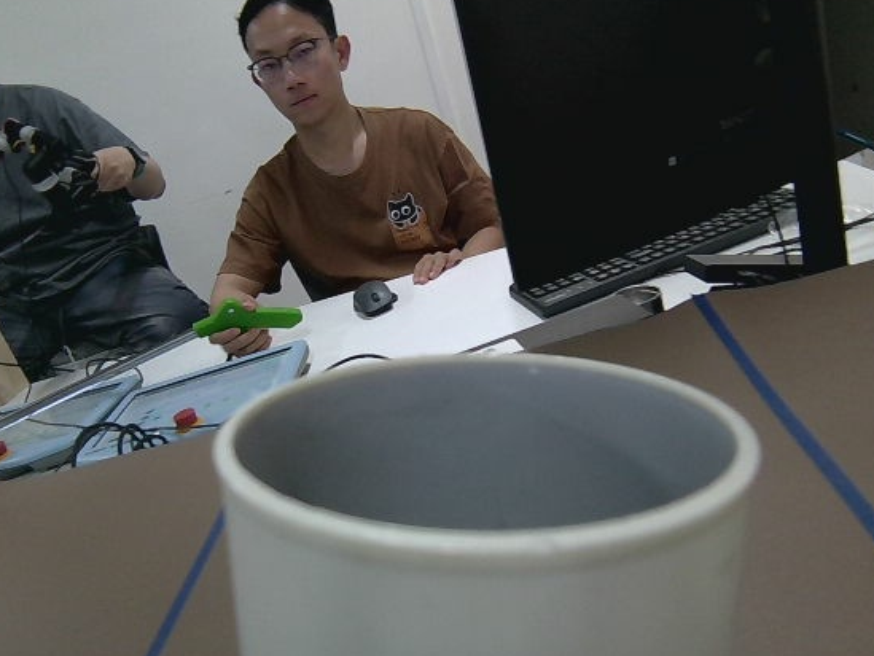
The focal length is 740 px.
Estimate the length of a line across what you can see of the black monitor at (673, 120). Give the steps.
True size ≈ 28.1 cm
Endpoints: (483, 133), (828, 111)
Apparent size = √((828 − 483)² + (133 − 111)²) = 346 px
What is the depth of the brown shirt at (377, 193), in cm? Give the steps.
True size ≈ 48.8 cm
Endpoints: (225, 258), (470, 154)
Apparent size = √((470 − 225)² + (258 − 154)²) = 266 px
Distance = focal length × true size ÷ apparent size = 740 × 48.8 ÷ 266 = 135.8 cm
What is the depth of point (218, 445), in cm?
12.1
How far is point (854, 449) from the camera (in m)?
0.381
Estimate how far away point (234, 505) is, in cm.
10.7
